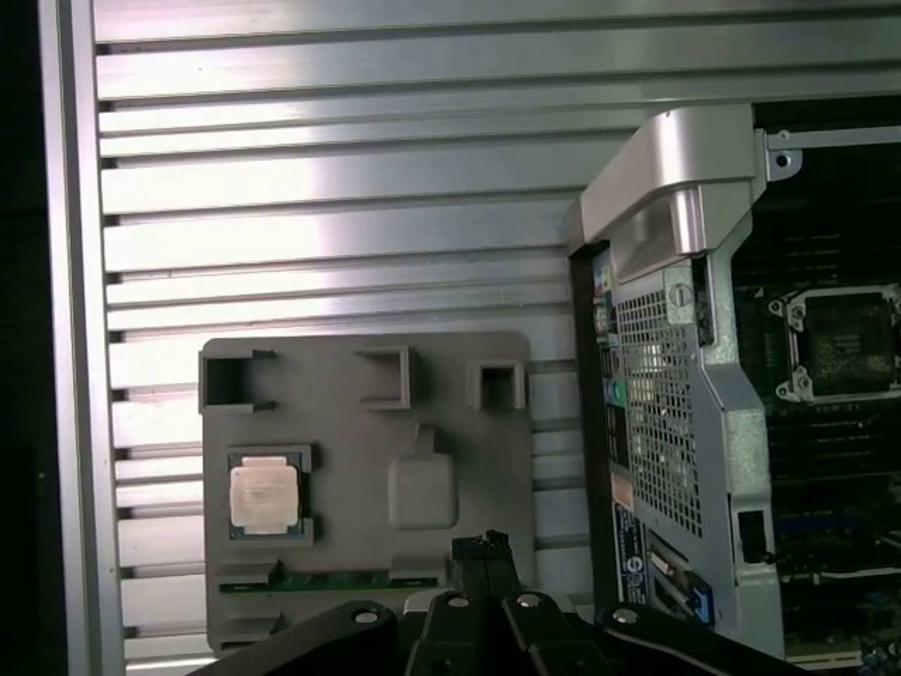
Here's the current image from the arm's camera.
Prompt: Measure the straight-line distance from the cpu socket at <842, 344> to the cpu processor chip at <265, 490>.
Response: Approximately 38.7 cm.

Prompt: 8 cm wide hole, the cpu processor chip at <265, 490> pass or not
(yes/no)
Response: yes

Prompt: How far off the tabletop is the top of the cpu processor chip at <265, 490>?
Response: It reaches 2.2 cm.

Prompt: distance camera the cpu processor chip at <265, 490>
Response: 35.4 cm.

